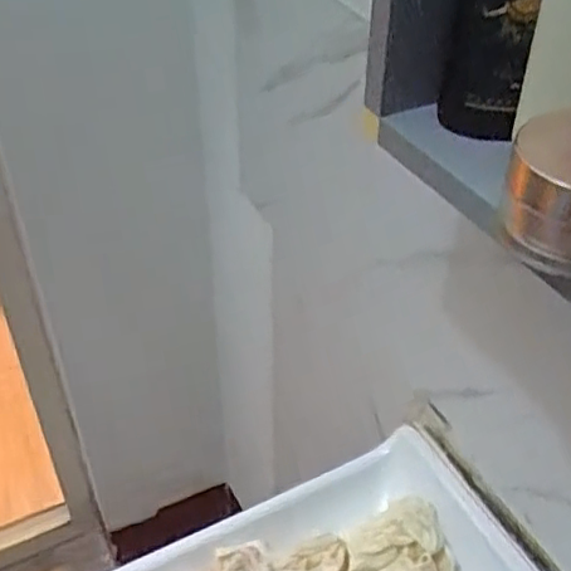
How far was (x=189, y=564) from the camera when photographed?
0.573 meters

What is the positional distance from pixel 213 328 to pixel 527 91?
0.973 meters

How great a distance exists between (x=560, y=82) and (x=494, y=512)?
15.81 inches

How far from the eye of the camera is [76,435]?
55.56 inches

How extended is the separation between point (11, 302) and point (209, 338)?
32.9 centimetres

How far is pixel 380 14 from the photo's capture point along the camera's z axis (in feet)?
1.168

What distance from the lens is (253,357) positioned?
128.4cm

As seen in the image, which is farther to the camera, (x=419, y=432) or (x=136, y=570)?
(x=419, y=432)

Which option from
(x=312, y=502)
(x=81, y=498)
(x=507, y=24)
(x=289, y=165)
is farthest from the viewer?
(x=81, y=498)

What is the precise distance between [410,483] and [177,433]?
2.752ft

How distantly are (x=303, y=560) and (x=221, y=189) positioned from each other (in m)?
0.553

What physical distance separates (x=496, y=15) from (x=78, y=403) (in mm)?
1192

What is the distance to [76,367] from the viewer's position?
4.316 feet

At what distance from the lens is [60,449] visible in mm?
1433

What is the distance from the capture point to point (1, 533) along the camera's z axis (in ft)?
4.900

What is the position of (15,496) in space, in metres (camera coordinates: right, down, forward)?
(-0.553, 0.432, 1.532)

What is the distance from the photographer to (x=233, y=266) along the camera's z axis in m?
1.131

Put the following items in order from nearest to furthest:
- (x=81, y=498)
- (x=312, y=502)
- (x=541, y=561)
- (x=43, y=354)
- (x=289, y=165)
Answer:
(x=541, y=561) → (x=312, y=502) → (x=289, y=165) → (x=43, y=354) → (x=81, y=498)

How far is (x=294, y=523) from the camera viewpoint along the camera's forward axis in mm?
605

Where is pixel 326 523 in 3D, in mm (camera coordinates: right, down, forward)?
(34, 197, 609)

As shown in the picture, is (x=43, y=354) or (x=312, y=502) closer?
(x=312, y=502)

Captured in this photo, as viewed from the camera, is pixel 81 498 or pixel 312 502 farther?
pixel 81 498

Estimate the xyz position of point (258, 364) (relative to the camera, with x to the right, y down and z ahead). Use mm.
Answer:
(-47, 137, 1288)
